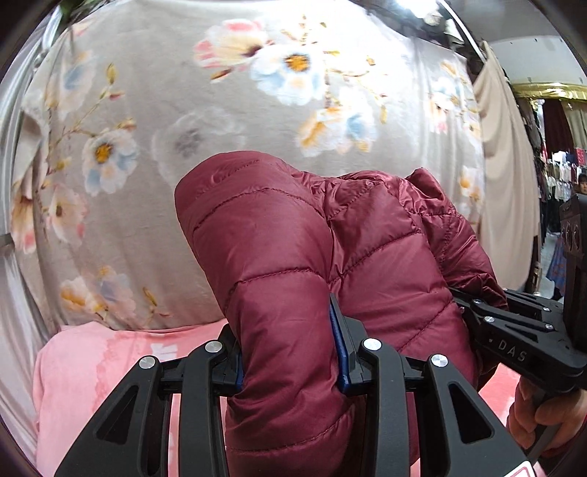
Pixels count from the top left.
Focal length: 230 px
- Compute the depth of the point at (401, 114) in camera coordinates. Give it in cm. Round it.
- Approximately 64 cm.
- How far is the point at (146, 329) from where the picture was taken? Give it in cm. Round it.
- Close to 57 cm.
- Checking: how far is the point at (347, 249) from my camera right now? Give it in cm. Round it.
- It's roughly 14 cm from the lens.
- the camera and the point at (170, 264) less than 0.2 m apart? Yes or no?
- No
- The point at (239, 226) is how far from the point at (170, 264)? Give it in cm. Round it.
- My estimate is 50 cm.
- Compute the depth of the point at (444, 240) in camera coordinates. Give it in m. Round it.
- About 0.16 m from the camera.
